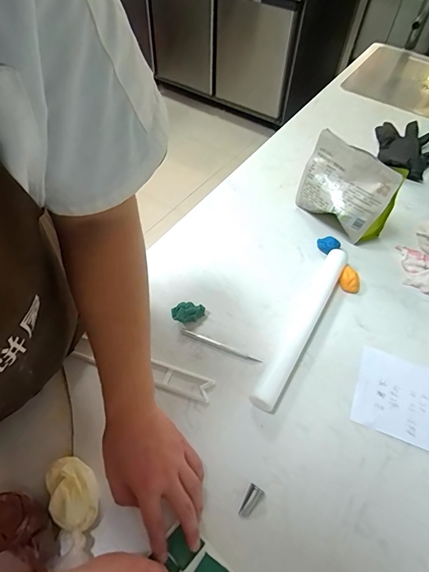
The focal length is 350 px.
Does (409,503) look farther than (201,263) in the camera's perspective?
No

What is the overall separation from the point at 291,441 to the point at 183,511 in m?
0.171

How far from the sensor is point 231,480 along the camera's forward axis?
17.80 inches

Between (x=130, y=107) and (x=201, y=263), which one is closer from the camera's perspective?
(x=130, y=107)

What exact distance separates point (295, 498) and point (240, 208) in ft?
1.787

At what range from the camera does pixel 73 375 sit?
52.4 cm

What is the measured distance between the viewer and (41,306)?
1.019 ft

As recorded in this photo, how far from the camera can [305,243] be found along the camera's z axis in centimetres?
70.9

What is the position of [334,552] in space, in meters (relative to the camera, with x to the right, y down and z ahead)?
(0.143, 0.315, 0.417)

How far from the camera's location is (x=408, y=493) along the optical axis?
454 millimetres

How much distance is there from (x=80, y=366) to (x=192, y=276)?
0.783 ft

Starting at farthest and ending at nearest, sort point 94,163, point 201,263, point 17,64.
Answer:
point 201,263 → point 94,163 → point 17,64

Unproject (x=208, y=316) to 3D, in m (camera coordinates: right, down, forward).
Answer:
(-0.010, 0.051, 0.599)

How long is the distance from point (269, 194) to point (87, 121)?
625 mm

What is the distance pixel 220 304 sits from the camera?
0.615 meters

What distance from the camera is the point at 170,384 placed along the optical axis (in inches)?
20.50

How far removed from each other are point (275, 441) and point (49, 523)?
291 mm

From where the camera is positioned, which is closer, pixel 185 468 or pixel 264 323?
pixel 185 468

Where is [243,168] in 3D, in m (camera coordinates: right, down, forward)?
(0.070, -0.281, 0.842)

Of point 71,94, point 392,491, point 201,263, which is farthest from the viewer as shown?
point 201,263

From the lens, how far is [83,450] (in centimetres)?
47.4

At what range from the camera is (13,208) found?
0.224 m

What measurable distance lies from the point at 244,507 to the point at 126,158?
16.45 inches
